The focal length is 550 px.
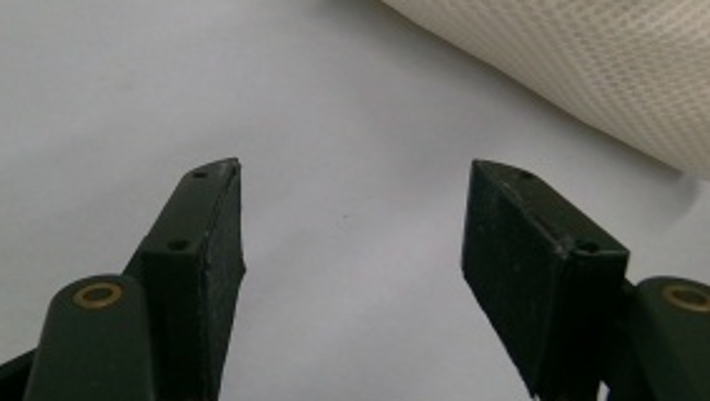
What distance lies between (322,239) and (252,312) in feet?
0.11

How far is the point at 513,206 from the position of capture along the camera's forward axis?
0.295 ft

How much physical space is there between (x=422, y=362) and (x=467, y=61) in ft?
0.42

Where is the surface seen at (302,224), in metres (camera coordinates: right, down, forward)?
(-0.018, 0.008, 0.178)

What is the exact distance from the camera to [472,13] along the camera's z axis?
20.6 centimetres

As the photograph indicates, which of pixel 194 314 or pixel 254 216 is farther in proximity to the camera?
pixel 254 216

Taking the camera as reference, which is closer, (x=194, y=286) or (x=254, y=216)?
(x=194, y=286)

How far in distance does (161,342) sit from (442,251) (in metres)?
0.14

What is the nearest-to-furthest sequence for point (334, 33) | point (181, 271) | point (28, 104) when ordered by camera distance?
point (181, 271), point (28, 104), point (334, 33)

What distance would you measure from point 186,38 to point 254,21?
0.090 ft

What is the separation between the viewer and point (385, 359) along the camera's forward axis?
174mm

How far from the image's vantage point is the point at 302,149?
0.615 ft

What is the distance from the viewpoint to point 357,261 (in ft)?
0.60

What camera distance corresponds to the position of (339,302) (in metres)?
0.17

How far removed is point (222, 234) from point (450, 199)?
0.13m

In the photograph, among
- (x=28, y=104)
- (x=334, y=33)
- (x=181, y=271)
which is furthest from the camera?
(x=334, y=33)

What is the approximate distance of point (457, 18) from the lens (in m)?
0.21

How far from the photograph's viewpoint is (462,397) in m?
0.18

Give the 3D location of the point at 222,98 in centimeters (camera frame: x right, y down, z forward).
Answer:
(-4.5, -3.4, 18.1)

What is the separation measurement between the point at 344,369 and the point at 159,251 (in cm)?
10.7

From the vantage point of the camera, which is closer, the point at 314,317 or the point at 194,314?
the point at 194,314

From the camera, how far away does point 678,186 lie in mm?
264

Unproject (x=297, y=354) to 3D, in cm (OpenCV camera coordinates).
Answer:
(-1.8, 4.6, 16.3)
